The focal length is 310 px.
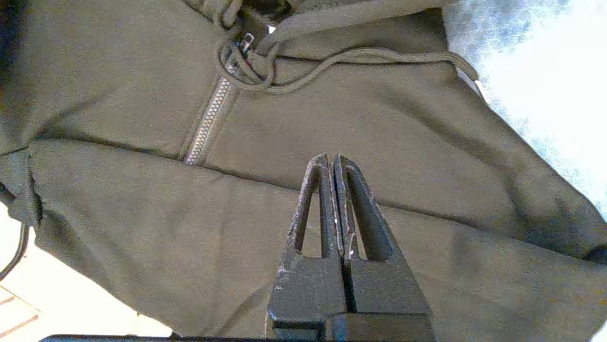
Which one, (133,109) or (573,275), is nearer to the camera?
(573,275)

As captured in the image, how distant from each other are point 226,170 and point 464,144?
177 mm

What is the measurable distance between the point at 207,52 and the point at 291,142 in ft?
0.33

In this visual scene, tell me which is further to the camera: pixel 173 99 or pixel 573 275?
pixel 173 99

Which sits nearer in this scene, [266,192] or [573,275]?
[573,275]

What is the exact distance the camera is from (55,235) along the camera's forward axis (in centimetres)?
29.7

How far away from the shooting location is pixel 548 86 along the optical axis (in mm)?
200

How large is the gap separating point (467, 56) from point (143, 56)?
254mm

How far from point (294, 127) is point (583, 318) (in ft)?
0.70

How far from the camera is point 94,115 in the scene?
26.9 cm

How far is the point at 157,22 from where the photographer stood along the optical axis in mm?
250

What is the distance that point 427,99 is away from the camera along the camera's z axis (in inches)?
7.90

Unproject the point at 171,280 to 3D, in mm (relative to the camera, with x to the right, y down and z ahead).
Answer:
(-121, 99, 275)

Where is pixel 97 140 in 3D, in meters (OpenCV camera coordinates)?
(-0.187, -0.028, 0.273)

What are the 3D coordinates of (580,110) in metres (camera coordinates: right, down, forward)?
(0.182, -0.040, 0.197)

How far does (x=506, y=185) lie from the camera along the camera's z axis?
0.659 feet

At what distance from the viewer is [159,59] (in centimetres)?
25.2

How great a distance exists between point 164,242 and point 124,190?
0.190 feet

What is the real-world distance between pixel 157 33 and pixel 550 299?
13.27 inches

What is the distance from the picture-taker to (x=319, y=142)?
232 mm

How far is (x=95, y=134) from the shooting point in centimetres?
27.1
